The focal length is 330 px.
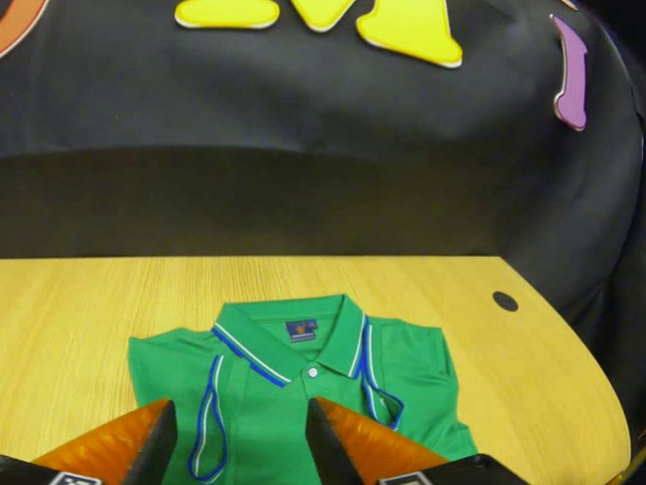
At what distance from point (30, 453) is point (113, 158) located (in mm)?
340

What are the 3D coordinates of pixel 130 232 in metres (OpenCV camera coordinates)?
(-0.235, -0.019, 0.345)

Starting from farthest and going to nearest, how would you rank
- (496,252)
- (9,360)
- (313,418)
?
(496,252) → (9,360) → (313,418)

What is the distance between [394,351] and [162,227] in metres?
0.31

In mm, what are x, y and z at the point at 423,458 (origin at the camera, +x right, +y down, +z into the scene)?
(41, 80, 83)

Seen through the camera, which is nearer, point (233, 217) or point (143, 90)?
point (143, 90)

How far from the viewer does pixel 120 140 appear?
0.912 feet

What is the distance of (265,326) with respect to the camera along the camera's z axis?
31.0cm

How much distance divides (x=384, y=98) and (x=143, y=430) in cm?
39.8

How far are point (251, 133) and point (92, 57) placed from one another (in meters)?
0.21

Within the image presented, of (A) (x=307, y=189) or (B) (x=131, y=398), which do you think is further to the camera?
(A) (x=307, y=189)

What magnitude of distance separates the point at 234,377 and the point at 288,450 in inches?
3.50

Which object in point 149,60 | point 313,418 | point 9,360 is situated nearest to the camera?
point 313,418

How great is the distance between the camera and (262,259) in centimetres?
43.0

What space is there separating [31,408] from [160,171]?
0.30m

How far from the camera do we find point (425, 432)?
0.22 meters

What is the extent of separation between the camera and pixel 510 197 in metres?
0.44

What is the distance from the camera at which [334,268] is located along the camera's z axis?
446 mm

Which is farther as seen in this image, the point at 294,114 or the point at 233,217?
the point at 233,217

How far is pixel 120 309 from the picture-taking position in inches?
11.24

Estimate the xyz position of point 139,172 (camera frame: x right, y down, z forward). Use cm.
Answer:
(-19.6, -9.4, 30.5)

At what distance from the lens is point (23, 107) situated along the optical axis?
210 millimetres

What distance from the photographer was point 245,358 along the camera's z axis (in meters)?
0.27
